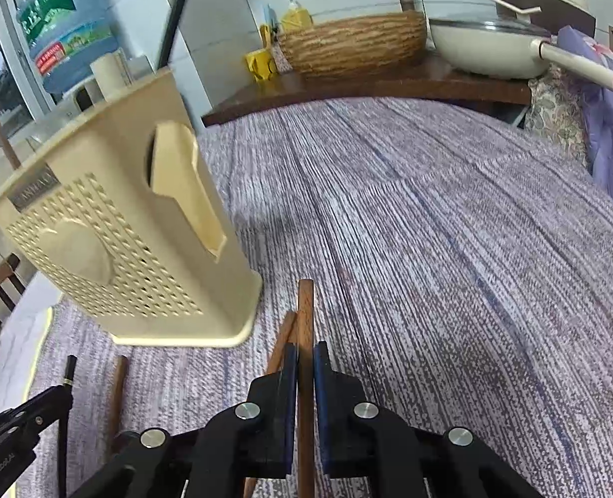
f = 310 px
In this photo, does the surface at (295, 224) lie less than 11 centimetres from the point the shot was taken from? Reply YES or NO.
NO
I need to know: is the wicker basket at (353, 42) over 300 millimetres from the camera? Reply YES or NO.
YES
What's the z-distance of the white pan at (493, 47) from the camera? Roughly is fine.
roughly 0.39 metres
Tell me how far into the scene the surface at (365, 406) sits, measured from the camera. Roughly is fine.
roughly 0.07 metres
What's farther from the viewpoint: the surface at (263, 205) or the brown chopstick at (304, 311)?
the surface at (263, 205)
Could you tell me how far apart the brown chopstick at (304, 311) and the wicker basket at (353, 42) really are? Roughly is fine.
roughly 0.61 metres
